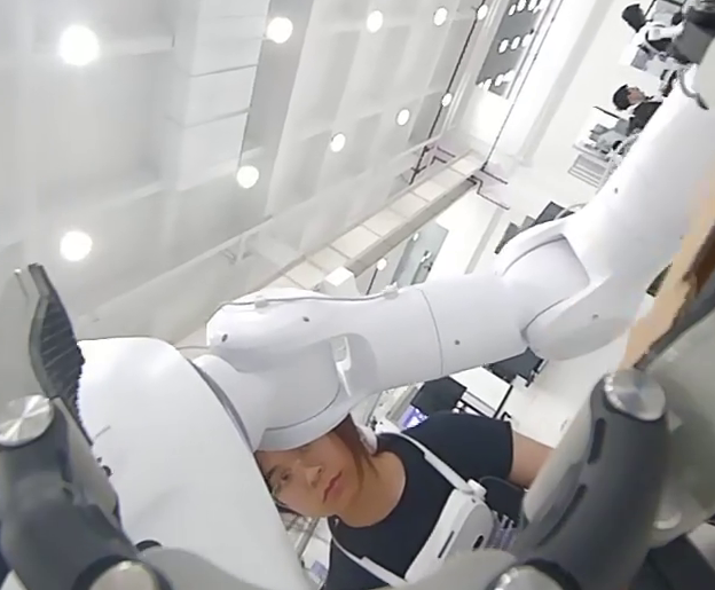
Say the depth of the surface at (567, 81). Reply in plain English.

Approximately 6.16 meters.

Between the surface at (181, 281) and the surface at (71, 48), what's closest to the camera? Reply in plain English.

That would be the surface at (71, 48).

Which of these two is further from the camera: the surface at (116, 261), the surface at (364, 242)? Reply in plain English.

It's the surface at (364, 242).

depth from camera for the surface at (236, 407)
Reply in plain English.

Approximately 0.44 meters.

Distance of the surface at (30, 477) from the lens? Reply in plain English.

Depth: 0.07 meters.

